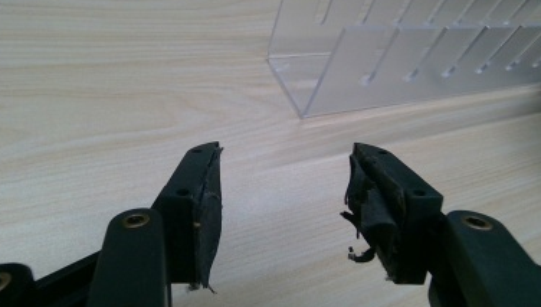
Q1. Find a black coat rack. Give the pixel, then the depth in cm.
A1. Not in view.

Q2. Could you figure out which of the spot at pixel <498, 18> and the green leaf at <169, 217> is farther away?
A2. No green leaf in view.

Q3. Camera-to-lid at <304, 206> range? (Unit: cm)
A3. No lid in this image.

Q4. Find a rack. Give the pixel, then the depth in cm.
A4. <416, 59>, 20.4 centimetres

